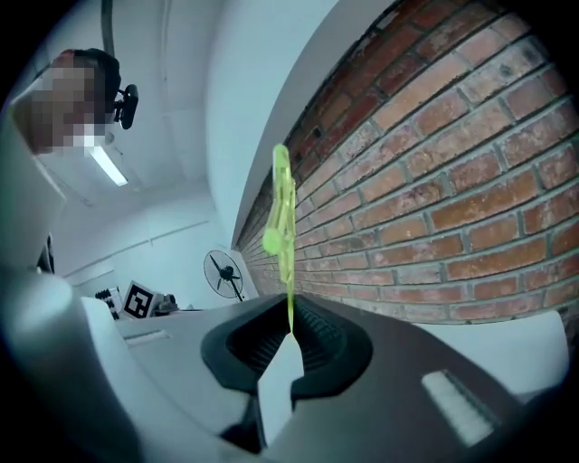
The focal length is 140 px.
Which is farther away in this picture, point column 348, row 269 or point column 189, row 163?
point column 189, row 163
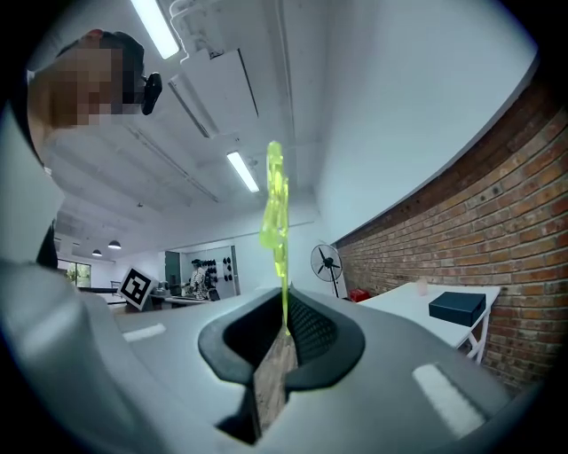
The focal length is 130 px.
Which is farther away in this picture, point column 315, row 230 or point column 178, row 130?
point column 315, row 230
